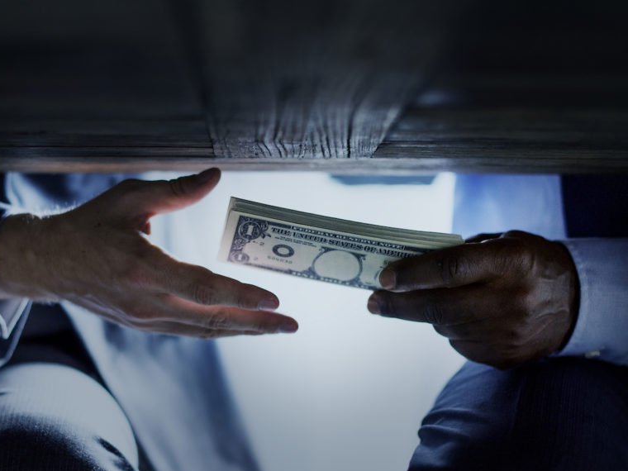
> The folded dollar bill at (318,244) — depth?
610 mm
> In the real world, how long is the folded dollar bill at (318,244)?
150 mm
